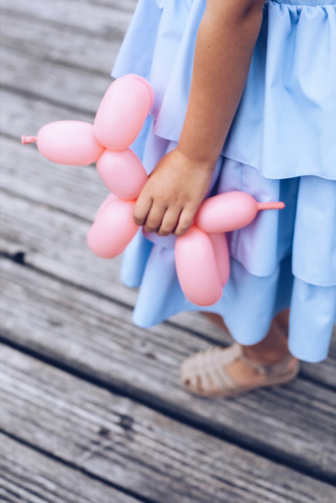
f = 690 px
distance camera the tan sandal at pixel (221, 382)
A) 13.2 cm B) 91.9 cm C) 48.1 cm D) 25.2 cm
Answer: B)
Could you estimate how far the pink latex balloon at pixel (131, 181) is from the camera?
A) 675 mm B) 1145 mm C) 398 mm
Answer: A)
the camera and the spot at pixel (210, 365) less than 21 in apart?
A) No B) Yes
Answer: A)
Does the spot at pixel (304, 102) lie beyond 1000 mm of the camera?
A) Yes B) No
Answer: B)
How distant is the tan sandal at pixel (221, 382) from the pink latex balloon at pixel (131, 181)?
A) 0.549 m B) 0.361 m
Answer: B)
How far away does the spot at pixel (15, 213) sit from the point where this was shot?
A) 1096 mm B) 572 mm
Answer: A)
